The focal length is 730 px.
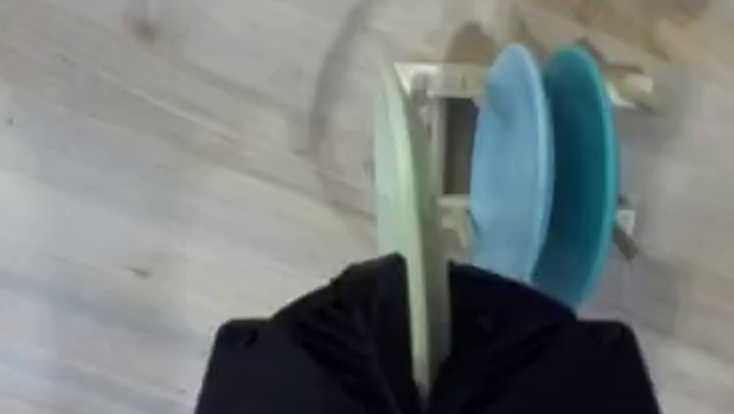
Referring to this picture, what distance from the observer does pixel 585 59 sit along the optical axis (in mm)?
282

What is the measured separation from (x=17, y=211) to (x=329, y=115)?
7.01 inches

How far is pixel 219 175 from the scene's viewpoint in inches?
15.45

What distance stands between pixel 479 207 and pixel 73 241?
223mm

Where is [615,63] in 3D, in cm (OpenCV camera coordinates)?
(12.4, -7.2, 35.8)

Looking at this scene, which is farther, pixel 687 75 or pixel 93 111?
pixel 93 111

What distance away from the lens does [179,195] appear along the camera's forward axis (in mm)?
397

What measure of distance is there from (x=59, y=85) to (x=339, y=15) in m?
0.148

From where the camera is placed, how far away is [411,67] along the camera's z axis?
0.362 meters

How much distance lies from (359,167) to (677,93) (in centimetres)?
16.6

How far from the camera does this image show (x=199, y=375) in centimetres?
42.7

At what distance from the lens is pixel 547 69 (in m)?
0.315

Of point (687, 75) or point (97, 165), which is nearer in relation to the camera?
point (687, 75)

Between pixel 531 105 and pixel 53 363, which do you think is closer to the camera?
pixel 531 105

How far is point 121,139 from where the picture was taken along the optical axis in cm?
39.2

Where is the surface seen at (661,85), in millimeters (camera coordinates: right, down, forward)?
(148, -61, 359)

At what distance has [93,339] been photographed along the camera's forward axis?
1.396 feet
